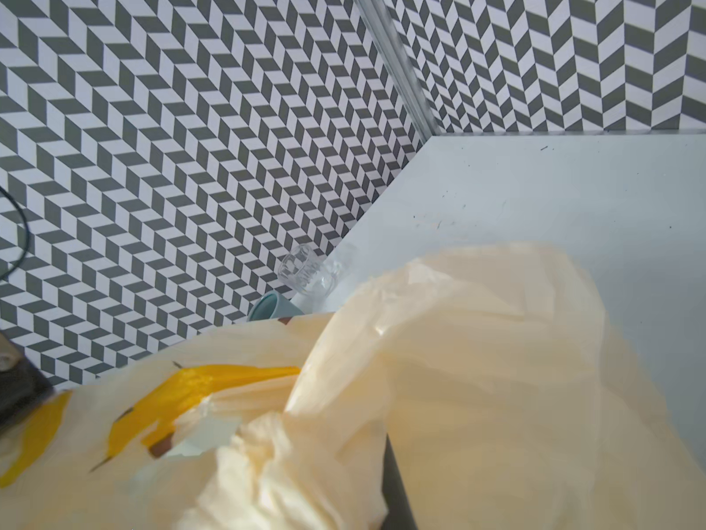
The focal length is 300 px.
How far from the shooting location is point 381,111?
638 mm

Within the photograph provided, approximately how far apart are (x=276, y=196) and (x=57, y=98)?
32.9 centimetres

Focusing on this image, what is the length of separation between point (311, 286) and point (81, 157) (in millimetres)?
390

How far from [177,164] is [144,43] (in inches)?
6.00

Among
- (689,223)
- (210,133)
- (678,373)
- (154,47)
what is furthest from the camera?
(210,133)

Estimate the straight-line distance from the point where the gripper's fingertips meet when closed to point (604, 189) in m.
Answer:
0.407

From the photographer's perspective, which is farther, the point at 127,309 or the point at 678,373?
the point at 127,309

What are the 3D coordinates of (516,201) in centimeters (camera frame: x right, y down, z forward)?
(21.9, -8.0, 41.3)

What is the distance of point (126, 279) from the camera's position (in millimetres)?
503

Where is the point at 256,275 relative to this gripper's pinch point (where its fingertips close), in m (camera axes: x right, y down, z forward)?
(-0.209, -0.031, 0.535)

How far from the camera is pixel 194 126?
0.475 m

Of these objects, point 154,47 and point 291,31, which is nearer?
point 154,47

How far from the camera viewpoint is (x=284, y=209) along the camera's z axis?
606 millimetres

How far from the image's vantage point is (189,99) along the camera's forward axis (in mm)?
458

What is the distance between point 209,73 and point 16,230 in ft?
1.184

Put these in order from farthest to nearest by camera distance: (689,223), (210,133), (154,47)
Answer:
(210,133)
(154,47)
(689,223)

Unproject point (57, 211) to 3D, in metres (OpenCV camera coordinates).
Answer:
(-0.448, -0.075, 0.428)

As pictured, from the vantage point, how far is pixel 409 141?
2.307ft

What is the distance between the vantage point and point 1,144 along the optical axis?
37.5cm

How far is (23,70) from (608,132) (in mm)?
749

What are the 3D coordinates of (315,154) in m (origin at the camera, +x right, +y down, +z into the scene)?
(-0.076, -0.206, 0.597)

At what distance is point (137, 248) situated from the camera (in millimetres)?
493

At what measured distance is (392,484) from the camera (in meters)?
0.068

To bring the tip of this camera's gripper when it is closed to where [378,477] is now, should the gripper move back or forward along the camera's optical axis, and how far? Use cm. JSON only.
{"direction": "back", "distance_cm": 2.3}

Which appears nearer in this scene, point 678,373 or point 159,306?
point 678,373

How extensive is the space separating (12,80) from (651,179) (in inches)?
29.90

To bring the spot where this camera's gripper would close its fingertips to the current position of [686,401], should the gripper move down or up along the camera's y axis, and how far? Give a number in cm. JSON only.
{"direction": "down", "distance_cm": 3.4}
